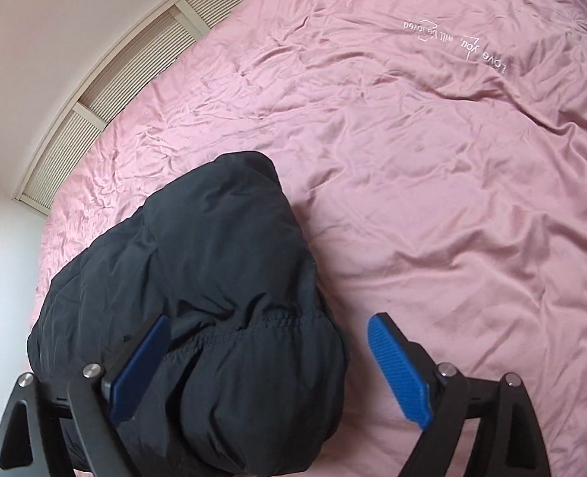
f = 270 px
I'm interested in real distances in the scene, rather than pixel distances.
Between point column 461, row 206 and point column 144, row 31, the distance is 146.6 centimeters.
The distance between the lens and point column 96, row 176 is 78.4 centimeters.
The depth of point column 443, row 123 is 28.8 centimeters.
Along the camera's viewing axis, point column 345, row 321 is 24.9 centimeters out.
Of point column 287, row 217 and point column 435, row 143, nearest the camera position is point column 287, row 217.
